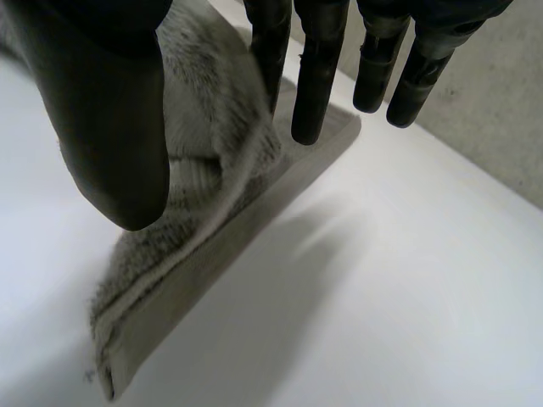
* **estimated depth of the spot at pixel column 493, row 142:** 57.8 centimeters
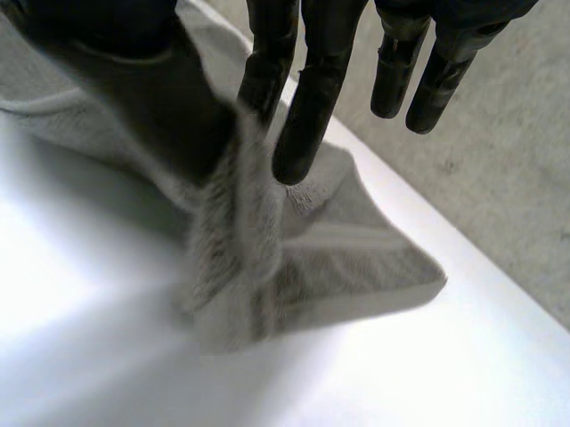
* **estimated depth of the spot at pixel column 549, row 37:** 52.5 centimeters
